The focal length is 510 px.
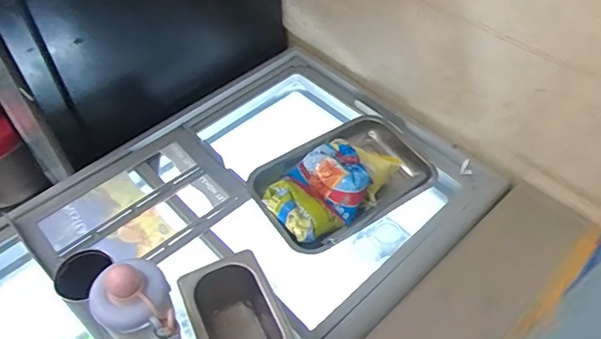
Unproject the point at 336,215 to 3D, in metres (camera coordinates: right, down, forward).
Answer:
(0.058, 0.075, 0.826)

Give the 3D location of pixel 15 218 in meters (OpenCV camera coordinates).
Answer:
(-0.464, 0.080, 0.835)

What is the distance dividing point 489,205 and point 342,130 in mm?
297

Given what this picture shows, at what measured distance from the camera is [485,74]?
87.8 centimetres

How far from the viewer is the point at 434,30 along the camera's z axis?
91.9 cm

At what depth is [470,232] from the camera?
0.83m

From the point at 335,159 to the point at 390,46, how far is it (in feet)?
0.98

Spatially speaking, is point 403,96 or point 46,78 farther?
point 403,96

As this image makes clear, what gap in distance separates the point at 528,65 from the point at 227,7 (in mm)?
586

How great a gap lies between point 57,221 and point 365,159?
1.735 feet

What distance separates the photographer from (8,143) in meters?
1.47

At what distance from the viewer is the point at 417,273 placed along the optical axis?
79.7 centimetres

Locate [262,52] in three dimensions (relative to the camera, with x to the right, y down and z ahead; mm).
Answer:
(-89, -274, 1200)

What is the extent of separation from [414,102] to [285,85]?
10.97 inches

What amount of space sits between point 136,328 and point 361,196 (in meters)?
0.41

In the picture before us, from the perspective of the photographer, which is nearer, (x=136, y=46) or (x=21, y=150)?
(x=136, y=46)

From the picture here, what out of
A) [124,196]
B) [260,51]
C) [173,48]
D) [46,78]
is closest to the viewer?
[46,78]

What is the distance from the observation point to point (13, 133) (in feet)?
4.88

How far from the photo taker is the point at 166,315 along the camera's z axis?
1.803 ft

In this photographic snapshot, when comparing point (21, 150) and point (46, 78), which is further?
point (21, 150)

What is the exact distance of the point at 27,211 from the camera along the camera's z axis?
857 millimetres

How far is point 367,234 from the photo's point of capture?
3.610 feet

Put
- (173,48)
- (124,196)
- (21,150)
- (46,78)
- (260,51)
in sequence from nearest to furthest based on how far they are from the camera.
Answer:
(46,78), (124,196), (173,48), (260,51), (21,150)
